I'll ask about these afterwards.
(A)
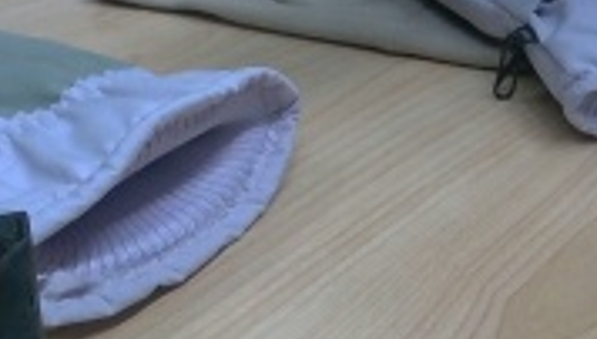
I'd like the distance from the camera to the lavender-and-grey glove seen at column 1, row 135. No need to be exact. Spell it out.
Twenty-one centimetres
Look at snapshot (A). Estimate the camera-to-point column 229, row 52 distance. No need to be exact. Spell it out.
Thirty-four centimetres
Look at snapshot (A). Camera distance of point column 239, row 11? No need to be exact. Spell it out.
Thirty-seven centimetres
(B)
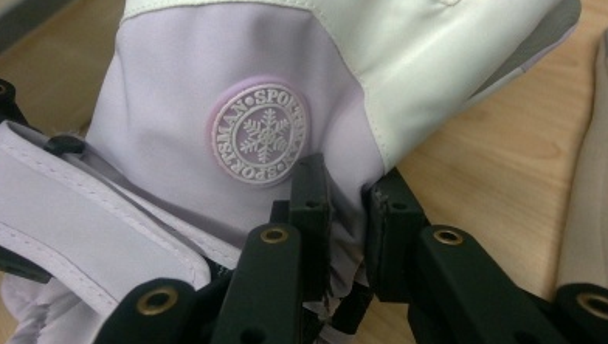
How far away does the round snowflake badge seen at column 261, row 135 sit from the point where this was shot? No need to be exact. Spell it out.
Nine centimetres
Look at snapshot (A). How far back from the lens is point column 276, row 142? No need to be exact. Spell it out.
Twenty-four centimetres
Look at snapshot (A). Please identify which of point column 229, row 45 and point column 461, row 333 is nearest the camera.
Point column 461, row 333
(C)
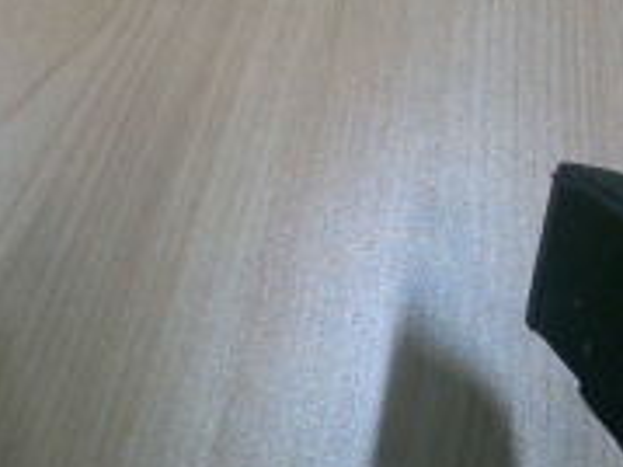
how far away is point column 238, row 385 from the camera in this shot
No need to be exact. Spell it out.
Eleven centimetres
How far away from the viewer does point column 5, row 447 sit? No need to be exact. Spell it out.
Ten centimetres
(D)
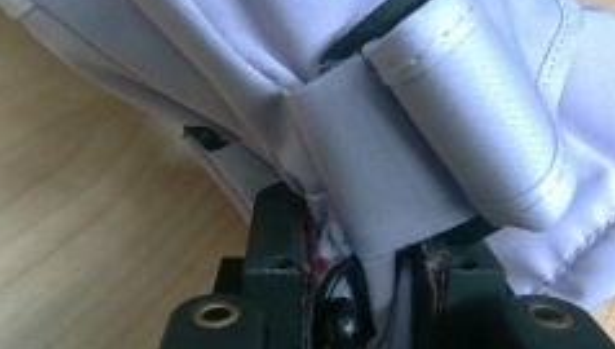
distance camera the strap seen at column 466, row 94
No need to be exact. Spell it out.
Seven centimetres
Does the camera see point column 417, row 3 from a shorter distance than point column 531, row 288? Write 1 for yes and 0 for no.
1
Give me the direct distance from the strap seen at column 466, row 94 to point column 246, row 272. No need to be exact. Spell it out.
Four centimetres
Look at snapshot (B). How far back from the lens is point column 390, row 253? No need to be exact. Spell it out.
Eight centimetres
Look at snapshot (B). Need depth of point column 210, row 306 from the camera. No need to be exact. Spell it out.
Six centimetres
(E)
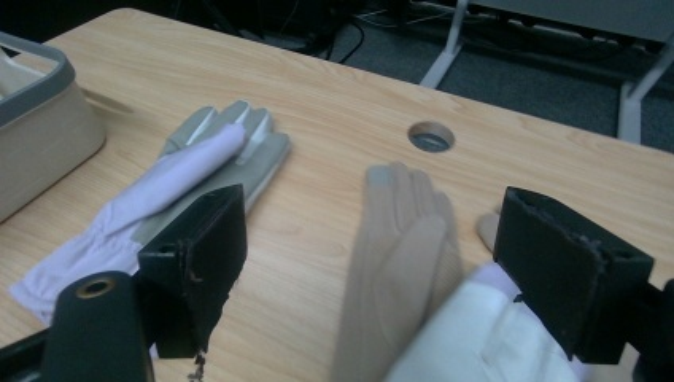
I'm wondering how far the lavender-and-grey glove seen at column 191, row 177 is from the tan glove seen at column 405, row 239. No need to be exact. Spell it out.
Seventeen centimetres
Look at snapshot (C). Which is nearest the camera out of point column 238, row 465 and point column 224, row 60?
Point column 238, row 465
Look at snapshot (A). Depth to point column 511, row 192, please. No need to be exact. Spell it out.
Twenty-four centimetres
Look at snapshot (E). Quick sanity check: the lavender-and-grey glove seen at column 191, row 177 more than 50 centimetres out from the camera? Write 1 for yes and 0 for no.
0
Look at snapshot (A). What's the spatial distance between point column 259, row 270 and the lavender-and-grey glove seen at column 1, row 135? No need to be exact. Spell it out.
Eight centimetres
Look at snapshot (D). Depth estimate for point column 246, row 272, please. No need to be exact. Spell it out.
Eight centimetres
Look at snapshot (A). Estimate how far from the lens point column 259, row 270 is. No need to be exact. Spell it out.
Twenty-one centimetres
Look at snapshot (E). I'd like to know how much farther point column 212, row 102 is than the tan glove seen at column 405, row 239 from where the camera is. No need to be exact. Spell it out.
Fourteen centimetres
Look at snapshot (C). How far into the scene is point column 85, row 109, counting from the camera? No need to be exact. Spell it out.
Twelve centimetres
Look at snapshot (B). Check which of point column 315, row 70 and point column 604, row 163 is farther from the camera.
Point column 604, row 163
